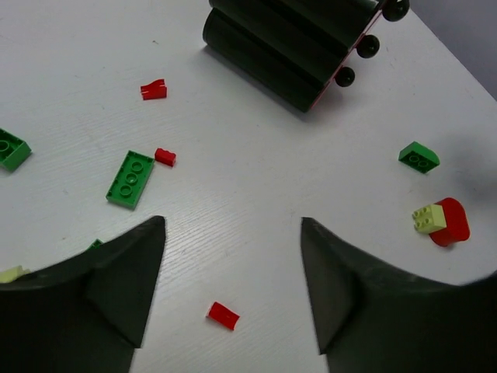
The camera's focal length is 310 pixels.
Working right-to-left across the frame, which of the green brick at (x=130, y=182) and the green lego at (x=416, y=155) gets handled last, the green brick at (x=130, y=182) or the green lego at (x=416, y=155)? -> the green brick
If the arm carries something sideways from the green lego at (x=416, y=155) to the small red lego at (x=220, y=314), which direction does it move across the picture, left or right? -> left
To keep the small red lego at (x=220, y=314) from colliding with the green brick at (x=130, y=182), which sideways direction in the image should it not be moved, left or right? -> left
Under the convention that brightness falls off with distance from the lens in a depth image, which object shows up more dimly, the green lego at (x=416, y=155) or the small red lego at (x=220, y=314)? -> the green lego
